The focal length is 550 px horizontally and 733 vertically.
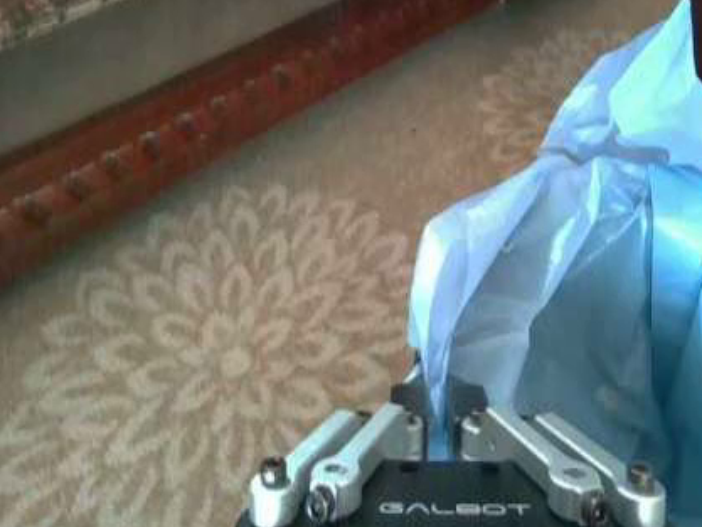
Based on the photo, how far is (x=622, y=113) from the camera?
256 millimetres

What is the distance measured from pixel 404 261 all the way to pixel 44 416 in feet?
1.272

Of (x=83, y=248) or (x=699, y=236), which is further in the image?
(x=83, y=248)

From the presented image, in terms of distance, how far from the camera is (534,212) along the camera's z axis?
0.843 feet

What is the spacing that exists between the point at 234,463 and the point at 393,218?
0.294m

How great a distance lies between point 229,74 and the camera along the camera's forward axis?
62.5cm

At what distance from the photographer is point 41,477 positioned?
1.775 feet

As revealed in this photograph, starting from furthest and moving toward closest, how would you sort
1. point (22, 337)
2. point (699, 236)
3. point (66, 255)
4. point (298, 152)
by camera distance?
point (298, 152), point (66, 255), point (22, 337), point (699, 236)

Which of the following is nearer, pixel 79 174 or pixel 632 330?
pixel 632 330

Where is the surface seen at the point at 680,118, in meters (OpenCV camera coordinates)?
(0.160, -0.052, 0.246)

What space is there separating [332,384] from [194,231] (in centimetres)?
26.1

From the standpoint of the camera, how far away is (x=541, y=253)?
0.831 feet

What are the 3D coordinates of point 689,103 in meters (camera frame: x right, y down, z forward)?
(0.164, -0.058, 0.246)

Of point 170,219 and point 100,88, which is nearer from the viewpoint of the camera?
point 100,88

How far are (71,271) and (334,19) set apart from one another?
38.8 centimetres

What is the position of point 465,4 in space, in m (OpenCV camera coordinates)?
(0.174, -0.294, 0.799)

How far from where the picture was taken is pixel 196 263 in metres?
0.681

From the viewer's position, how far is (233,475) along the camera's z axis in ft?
1.709

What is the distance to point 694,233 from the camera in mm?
251

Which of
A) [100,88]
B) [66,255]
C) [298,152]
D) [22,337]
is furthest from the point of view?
[298,152]

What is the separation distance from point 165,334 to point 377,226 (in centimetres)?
26.0

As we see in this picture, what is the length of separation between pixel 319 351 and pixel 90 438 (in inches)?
8.82

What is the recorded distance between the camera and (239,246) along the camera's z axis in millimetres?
689
